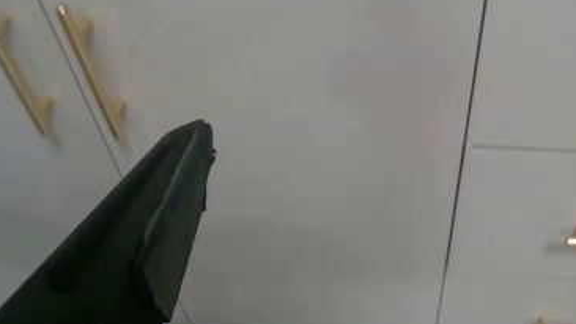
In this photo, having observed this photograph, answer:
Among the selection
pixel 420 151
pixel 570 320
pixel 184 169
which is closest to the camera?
pixel 184 169

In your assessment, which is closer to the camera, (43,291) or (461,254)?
(43,291)

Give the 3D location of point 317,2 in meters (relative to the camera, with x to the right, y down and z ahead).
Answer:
(0.026, -0.138, 0.445)

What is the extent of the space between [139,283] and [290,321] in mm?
828

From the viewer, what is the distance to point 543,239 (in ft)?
2.063

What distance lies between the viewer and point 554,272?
0.667 m

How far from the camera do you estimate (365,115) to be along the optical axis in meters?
0.529

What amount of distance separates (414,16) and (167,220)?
1.277 ft

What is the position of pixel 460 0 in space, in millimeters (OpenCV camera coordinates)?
(147, -138, 420)

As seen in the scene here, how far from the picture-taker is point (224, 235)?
736mm

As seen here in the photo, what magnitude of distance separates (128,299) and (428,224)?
595 mm

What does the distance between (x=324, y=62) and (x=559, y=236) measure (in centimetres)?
38.7

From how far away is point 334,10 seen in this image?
17.63 inches

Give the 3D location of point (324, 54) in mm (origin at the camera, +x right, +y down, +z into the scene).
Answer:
(36, -101, 483)

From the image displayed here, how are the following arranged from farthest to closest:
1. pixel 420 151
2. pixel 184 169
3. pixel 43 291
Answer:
pixel 420 151 → pixel 184 169 → pixel 43 291

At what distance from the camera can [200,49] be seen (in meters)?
0.505

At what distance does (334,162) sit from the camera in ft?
1.937

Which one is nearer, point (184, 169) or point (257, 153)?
point (184, 169)

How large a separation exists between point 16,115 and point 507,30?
530mm

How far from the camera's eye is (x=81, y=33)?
20.14 inches

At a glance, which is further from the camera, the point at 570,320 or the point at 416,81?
the point at 570,320

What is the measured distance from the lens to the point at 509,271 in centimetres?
68.3

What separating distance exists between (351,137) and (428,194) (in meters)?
0.127
